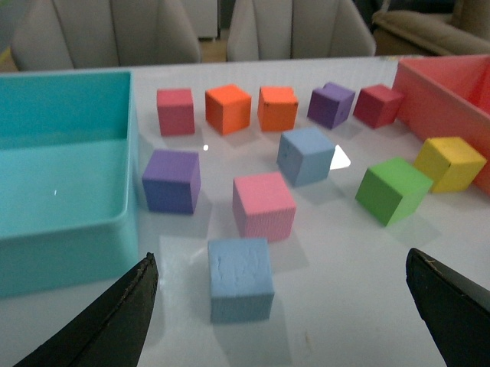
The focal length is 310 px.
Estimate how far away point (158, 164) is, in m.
0.38
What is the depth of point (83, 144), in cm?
49.5
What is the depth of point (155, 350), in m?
0.28
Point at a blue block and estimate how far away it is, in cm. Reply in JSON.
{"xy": [305, 155], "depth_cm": 41.2}
